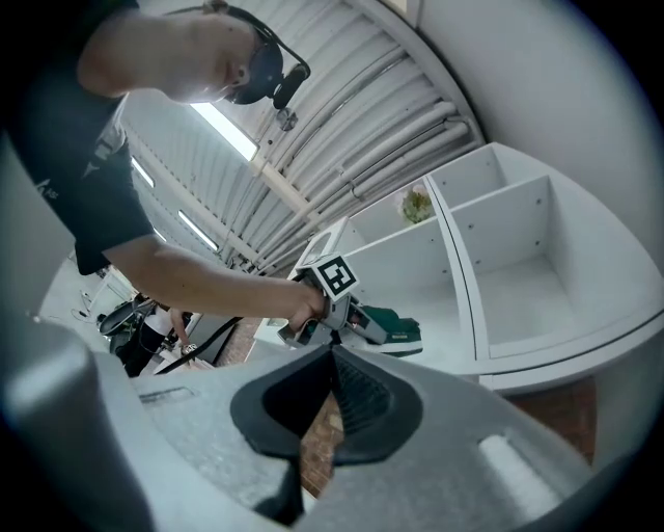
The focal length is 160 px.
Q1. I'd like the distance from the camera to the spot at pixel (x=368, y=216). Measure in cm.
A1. ~74.9 cm.

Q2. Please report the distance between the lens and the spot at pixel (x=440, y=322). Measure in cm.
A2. ~39.5 cm.

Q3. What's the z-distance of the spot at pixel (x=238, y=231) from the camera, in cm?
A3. ~316.6 cm.

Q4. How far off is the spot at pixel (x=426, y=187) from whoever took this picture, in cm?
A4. ~46.5 cm.

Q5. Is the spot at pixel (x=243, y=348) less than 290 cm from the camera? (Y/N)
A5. Y.

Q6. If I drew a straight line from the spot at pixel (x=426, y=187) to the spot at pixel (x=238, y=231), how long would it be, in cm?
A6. ~367.3 cm.

